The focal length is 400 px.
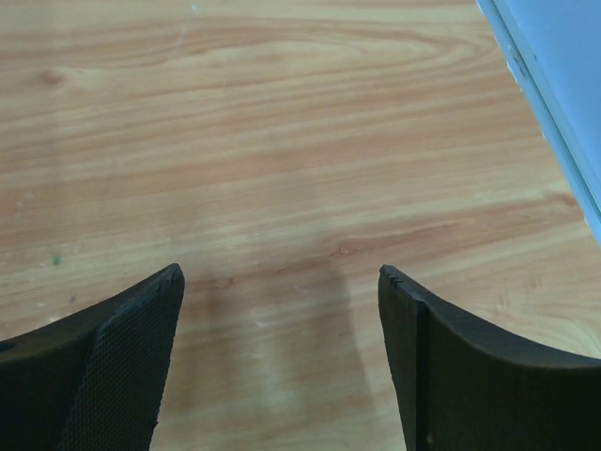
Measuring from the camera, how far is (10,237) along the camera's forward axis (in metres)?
0.162

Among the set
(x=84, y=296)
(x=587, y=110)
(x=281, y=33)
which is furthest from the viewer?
(x=587, y=110)

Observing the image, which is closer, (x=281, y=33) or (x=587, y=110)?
(x=281, y=33)

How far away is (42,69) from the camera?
0.187 m

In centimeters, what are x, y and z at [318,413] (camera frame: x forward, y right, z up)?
(16.5, 0.8, -7.7)

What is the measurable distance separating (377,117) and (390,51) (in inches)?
1.95

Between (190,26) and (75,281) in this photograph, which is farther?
(190,26)

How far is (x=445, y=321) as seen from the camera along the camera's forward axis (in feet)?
0.300

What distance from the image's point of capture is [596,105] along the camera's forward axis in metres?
0.292

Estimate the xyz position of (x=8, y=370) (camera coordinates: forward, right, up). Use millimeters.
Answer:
(58, -43, -21)

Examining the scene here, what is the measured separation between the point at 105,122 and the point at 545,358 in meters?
0.191

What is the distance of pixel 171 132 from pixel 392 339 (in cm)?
13.7

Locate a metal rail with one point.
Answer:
(579, 178)

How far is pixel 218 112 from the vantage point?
0.200 metres

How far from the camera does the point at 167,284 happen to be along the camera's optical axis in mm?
128

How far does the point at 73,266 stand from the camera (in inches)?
6.43

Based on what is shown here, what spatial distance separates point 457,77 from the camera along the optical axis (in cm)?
24.3

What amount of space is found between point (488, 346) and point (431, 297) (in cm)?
3.5
